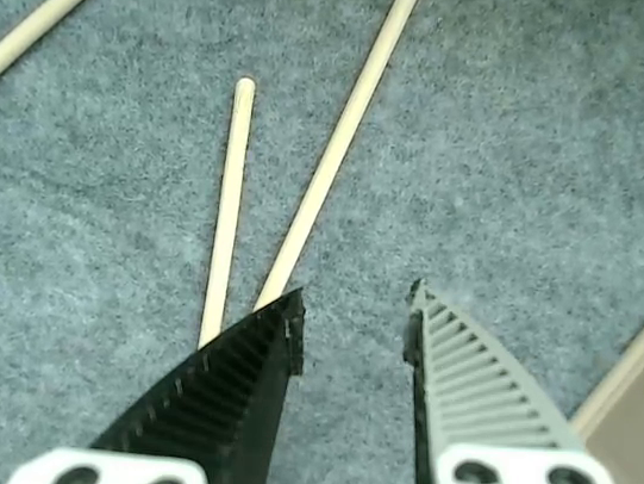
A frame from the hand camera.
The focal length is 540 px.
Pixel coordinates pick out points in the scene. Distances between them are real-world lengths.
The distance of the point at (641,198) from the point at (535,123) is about 3.9 centimeters.
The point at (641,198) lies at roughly 16.2 centimeters from the camera.
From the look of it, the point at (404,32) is 15.4 centimeters from the camera.
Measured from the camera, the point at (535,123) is 15.7 centimeters away.
